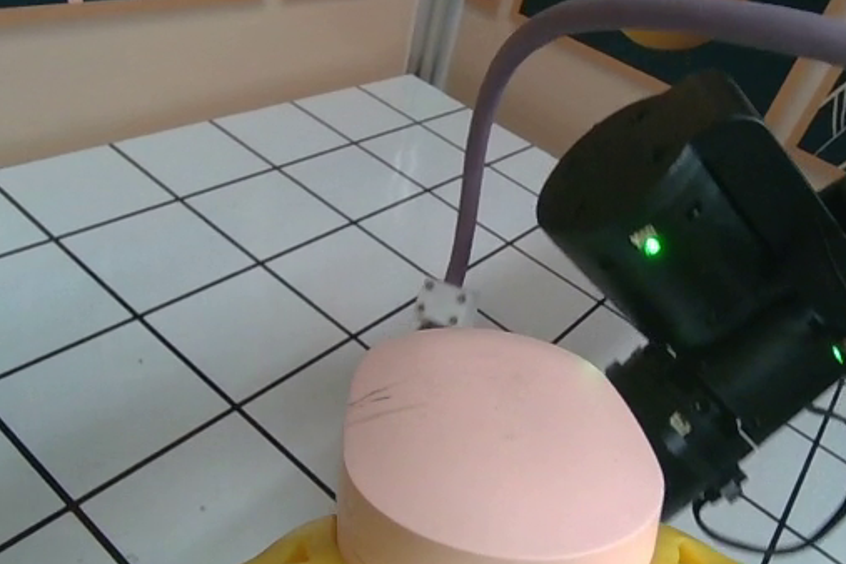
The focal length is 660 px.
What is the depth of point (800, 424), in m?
0.517
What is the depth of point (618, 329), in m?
0.548
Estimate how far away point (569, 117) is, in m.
0.791
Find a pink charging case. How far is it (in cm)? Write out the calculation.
Position in the image: (501, 496)
Edges: (340, 505), (656, 530)
Span in the image = sqrt((656 - 340)^2 + (530 - 505)^2) = 317 px
Real span ≈ 3.5 cm
Distance = focal length * real span / span in the image = 660 * 3.5 / 317 = 7.3 cm
